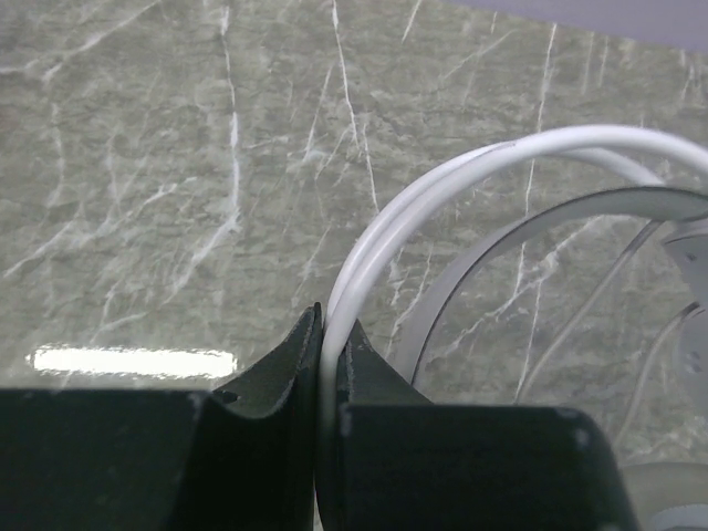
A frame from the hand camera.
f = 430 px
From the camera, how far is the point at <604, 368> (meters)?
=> That's 0.349 m.
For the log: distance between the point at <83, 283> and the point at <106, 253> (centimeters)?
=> 2.5 cm
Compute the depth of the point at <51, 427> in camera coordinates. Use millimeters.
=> 32 mm.
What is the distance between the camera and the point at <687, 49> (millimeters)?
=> Approximately 489 mm.
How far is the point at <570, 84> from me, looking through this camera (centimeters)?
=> Close to 43.6 cm.
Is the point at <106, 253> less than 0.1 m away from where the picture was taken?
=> Nope
